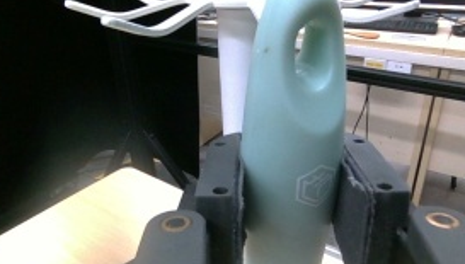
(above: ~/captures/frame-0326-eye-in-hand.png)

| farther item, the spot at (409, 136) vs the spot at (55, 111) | the spot at (55, 111) |
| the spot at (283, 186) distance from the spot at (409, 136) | 147 cm |
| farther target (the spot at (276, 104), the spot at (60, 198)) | the spot at (60, 198) |
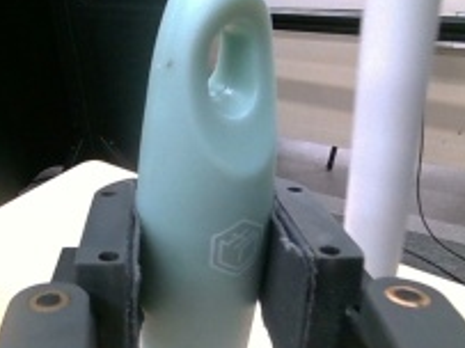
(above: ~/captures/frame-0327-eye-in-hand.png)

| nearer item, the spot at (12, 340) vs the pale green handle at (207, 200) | the spot at (12, 340) |
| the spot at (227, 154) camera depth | 8 cm |
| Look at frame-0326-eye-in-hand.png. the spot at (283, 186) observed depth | 9 cm |
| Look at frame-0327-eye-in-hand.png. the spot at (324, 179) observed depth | 193 cm |
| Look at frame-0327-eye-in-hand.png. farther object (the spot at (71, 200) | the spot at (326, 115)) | the spot at (326, 115) |
